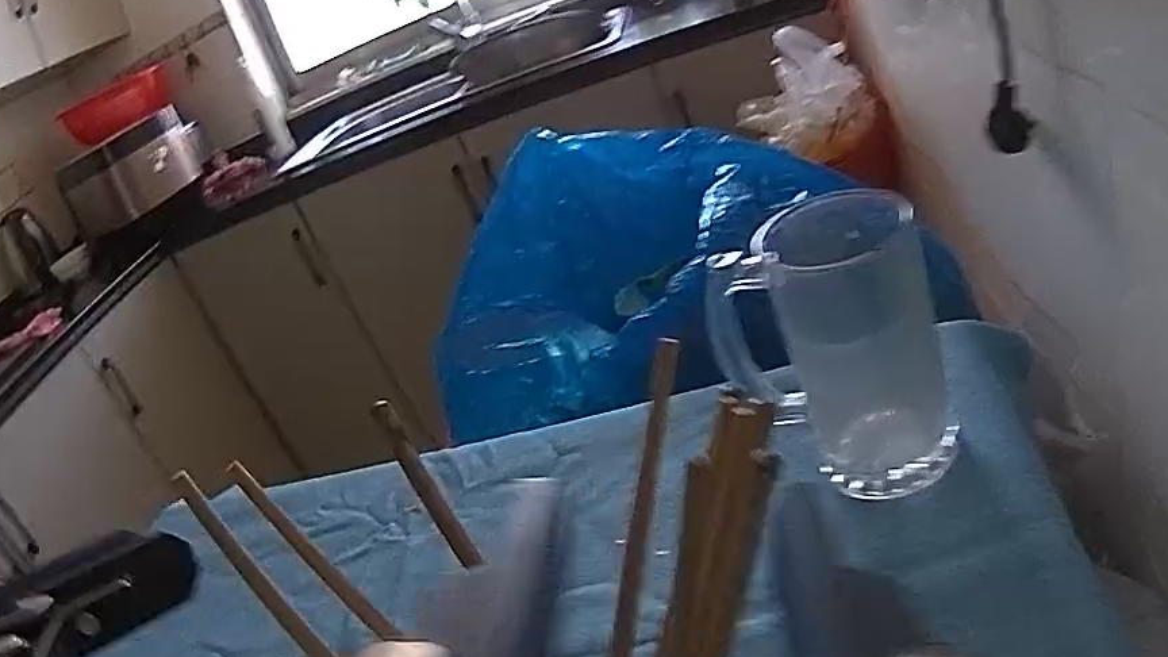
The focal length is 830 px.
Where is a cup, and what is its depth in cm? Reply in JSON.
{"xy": [890, 425], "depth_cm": 41.9}
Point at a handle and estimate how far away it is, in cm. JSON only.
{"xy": [740, 272], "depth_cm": 43.4}
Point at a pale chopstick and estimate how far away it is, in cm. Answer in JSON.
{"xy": [311, 644], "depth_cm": 20.6}
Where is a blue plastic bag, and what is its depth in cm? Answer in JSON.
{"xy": [596, 235], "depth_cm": 82.3}
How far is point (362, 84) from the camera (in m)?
1.941
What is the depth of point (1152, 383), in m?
0.469
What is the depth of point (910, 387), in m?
0.409
